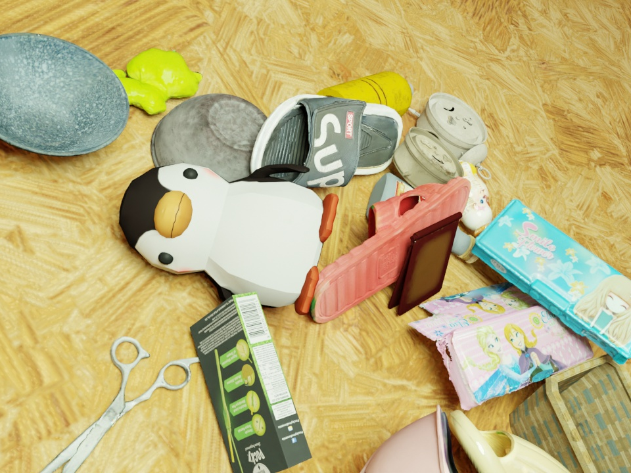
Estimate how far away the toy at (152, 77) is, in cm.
66.3
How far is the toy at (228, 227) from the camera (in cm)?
58.6
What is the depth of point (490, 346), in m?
0.696
